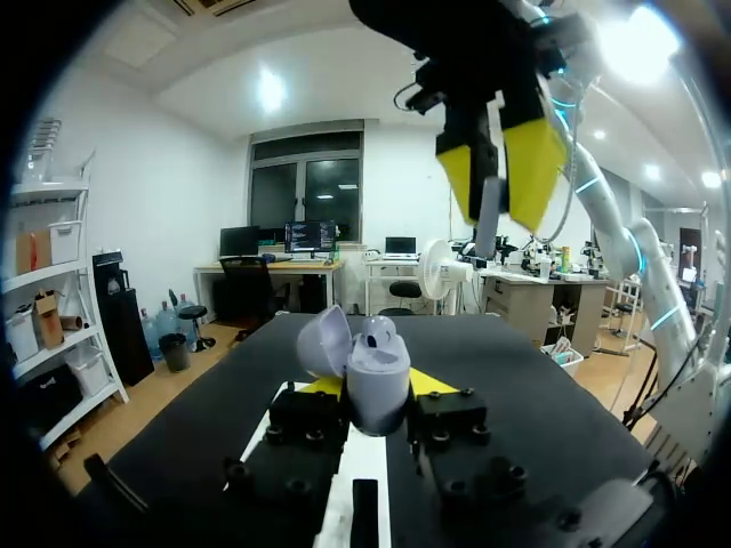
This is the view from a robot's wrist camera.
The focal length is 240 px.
Query: What's the camera depth reading for the spot at pixel column 184, row 188, in m? A rough figure will do.
Result: ~1.9 meters
Query: Estimate the distance that separates the spot at pixel column 455, row 219 and the spot at pixel column 422, row 164. (Unit: m) A rough figure will do.
Result: ~0.8 meters
Query: From this vantage point, how far off is the spot at pixel column 455, row 219, in m? A rough figure will do.
Result: ~2.8 meters
Query: Of the two, the spot at pixel column 425, row 89 and the spot at pixel column 422, row 164, which one is farther back?
Result: the spot at pixel column 422, row 164
